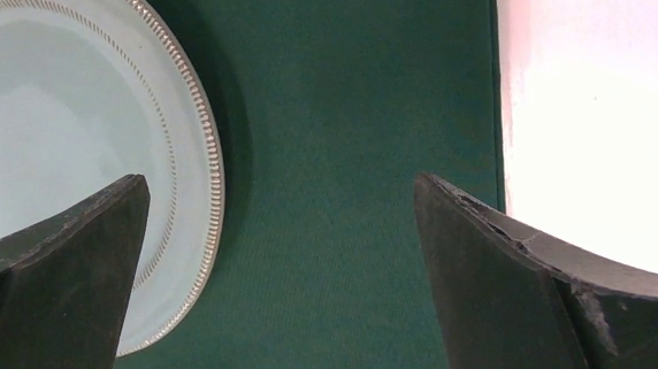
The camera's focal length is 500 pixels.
The gap between the jaw tips and the plate at (28, 127) is about 17.9 cm.
